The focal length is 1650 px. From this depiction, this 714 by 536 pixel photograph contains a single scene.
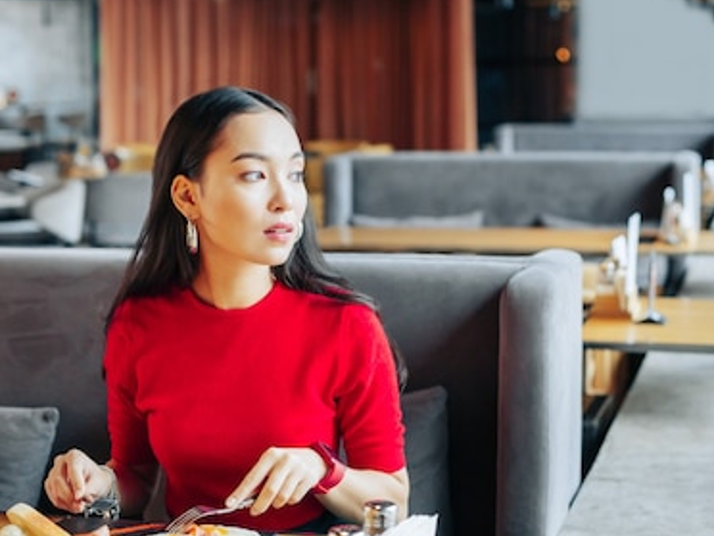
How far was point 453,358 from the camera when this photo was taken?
322cm

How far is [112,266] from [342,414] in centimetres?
105

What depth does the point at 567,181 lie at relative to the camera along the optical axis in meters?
8.17

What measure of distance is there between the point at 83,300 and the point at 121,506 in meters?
0.94

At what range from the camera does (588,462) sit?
15.6 ft

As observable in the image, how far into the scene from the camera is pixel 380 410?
2459 mm

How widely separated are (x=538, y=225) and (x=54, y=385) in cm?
507

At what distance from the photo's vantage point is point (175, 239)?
2.50 metres

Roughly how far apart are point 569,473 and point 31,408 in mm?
1115

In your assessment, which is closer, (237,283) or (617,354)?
(237,283)

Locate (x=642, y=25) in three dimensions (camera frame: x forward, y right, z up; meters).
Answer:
(19.10, 3.26, 2.77)

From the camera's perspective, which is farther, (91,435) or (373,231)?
(373,231)

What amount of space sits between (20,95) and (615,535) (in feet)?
40.0

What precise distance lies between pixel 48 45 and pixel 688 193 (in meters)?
9.38

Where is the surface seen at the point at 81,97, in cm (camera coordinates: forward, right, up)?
(1521, -255, 159)

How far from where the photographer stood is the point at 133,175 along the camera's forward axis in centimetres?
912

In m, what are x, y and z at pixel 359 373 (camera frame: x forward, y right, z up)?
(2.45, 0.00, -0.16)

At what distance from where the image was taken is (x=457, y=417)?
3210 mm

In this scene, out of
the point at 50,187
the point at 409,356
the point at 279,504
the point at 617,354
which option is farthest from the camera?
the point at 50,187

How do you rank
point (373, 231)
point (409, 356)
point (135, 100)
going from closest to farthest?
point (409, 356), point (373, 231), point (135, 100)

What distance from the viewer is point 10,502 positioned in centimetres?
323

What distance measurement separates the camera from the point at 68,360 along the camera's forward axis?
3382mm

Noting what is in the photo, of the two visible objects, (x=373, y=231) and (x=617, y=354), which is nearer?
(x=617, y=354)
